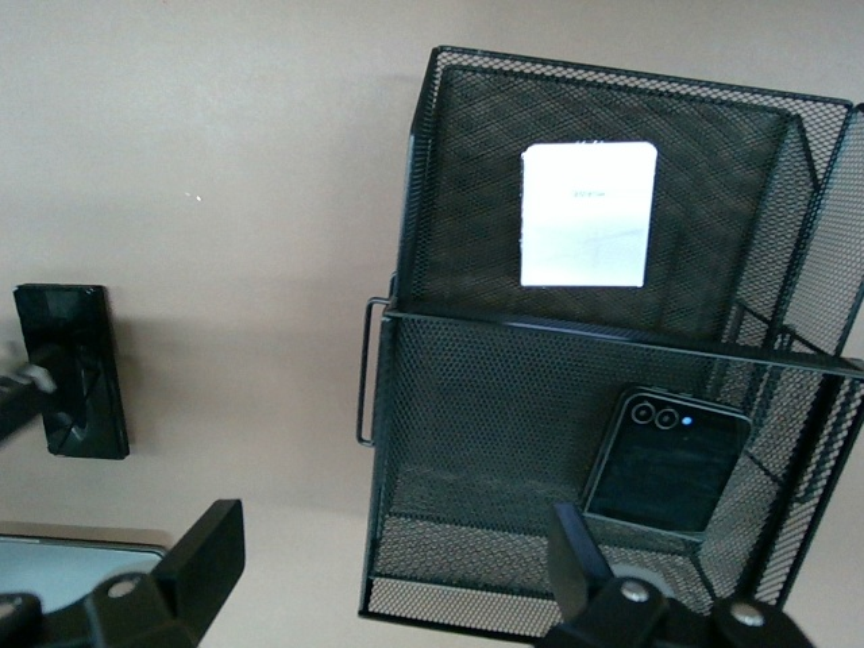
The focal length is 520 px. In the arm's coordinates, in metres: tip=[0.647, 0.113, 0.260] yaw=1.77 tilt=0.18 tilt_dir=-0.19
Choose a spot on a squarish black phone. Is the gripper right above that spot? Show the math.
Squarish black phone: pixel (667, 463)
Going straight down, the gripper lands at: (430, 363)
Offset right in the image ≈ 0.132 m
Offset up in the image ≈ -0.053 m
Image right, in the arm's axes = (cos(yaw), sin(yaw)) = (cos(1.77), sin(1.77)) = (-0.198, 0.980)
Image up, in the arm's axes = (-sin(yaw), cos(yaw)) = (-0.980, -0.198)
Move = offset right * image right + offset up * image up = 0.132 * (-0.198, 0.980) + (-0.053) * (-0.980, -0.198) = (0.026, 0.140) m
Goal = tip + move = (0.647, 0.113) + (0.026, 0.140) = (0.673, 0.253) m
Distance to move = sqrt(0.026^2 + 0.140^2) = 0.142 m
Lined up (within 0.02 m)? 0.142 >= 0.02, so no
